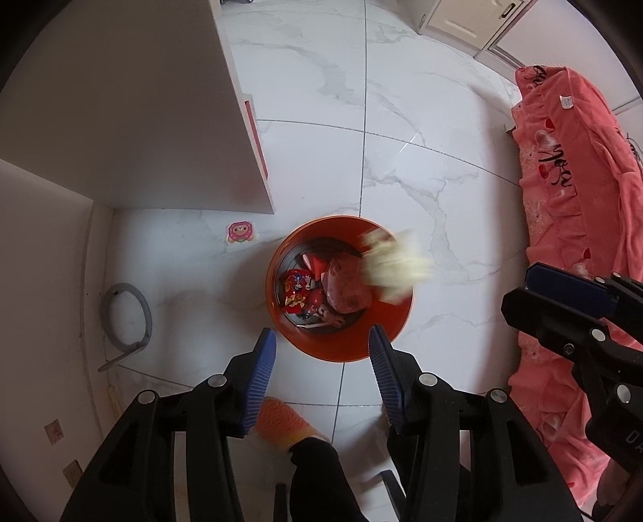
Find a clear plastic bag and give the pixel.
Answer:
(347, 289)

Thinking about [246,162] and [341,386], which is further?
[341,386]

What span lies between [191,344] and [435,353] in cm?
71.1

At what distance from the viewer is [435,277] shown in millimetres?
653

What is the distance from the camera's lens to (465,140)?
67.1 cm

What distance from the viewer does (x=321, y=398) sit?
2.123ft

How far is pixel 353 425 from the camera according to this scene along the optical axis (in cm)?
64.8

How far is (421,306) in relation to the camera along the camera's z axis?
0.647 meters

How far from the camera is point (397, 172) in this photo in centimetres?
65.5

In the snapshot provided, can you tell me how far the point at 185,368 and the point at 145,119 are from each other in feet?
2.158

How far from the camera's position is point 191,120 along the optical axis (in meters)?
0.203

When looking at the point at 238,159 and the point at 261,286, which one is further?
the point at 261,286

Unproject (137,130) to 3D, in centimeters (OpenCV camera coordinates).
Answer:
(-22.4, -17.9, 20.0)

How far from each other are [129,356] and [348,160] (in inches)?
36.35

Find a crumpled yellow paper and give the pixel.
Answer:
[396,261]

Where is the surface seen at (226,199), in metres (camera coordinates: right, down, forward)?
(-0.218, -0.179, 0.531)

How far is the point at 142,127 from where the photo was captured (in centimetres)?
19.8

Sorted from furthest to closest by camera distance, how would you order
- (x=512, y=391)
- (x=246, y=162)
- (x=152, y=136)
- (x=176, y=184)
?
(x=512, y=391) → (x=176, y=184) → (x=246, y=162) → (x=152, y=136)

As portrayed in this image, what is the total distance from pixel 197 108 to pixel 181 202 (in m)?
0.436

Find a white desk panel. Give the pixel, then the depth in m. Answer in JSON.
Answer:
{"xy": [161, 120], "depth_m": 0.191}

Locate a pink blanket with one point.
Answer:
(570, 180)

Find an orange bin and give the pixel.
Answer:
(342, 353)

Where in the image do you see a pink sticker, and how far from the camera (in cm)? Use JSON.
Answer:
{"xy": [240, 232], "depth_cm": 63.7}
